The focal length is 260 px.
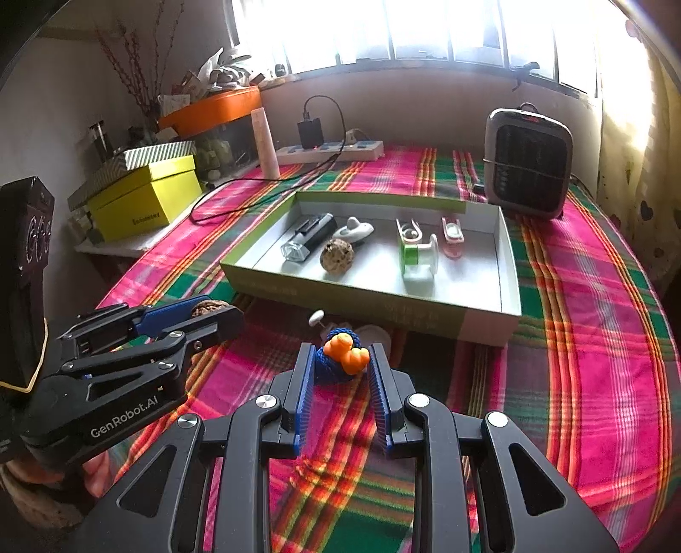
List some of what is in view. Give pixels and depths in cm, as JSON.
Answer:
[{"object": "small heater", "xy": [528, 163], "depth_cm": 22.1}]

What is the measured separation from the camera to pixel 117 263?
0.464m

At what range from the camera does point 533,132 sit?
0.196 metres

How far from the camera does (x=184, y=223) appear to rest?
40.2 cm

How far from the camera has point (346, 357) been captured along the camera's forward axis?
0.111 meters

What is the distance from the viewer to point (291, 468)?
123mm

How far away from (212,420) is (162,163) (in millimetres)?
509

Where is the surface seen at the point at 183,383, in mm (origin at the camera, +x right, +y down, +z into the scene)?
(-64, 40, 89)

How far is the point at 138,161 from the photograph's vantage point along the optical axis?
330 mm

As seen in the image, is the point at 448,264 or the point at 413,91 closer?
the point at 448,264

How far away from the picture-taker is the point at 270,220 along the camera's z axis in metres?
0.276

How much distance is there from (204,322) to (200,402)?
7.9 centimetres

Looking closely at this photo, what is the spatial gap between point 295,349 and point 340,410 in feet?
0.191

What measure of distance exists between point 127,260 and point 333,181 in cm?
45.9

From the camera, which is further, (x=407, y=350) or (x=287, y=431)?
(x=407, y=350)

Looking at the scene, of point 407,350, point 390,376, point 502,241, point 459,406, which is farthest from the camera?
point 502,241

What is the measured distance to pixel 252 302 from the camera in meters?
0.229

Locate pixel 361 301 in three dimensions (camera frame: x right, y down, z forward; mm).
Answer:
(16, 11, 176)
